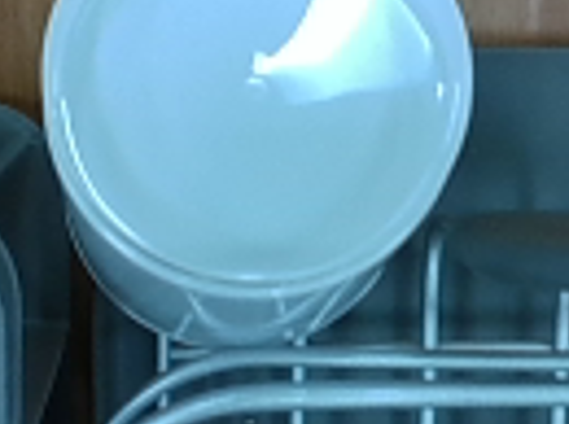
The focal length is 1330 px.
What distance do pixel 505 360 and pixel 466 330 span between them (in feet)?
0.198

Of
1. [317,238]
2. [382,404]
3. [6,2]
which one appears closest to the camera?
[317,238]

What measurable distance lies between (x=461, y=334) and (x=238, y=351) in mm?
82

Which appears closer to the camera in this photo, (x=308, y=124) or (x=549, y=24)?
(x=308, y=124)

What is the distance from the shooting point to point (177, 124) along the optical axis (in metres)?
0.205

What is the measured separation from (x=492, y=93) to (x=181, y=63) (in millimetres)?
137

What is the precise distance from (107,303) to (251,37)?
0.137 meters

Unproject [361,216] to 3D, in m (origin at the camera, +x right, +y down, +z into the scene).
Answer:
(0.012, 0.001, 0.206)

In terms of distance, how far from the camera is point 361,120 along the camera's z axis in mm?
207

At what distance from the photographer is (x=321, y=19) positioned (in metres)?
0.205

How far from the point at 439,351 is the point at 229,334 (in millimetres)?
44

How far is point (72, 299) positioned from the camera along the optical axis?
33.8 cm

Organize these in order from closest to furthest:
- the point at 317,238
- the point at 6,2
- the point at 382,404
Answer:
the point at 317,238 → the point at 382,404 → the point at 6,2

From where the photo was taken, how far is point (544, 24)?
1.117ft

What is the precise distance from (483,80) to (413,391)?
4.33 inches

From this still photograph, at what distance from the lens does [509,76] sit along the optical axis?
1.059 ft

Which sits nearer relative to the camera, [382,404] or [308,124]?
[308,124]

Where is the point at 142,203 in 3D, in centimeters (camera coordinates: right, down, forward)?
(-2.2, -0.1, 20.5)

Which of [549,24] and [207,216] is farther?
[549,24]

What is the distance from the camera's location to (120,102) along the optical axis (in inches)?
8.05

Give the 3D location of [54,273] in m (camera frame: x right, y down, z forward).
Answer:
(-0.058, 0.015, 0.337)

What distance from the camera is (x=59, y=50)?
20.2cm

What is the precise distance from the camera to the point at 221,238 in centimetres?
20.6
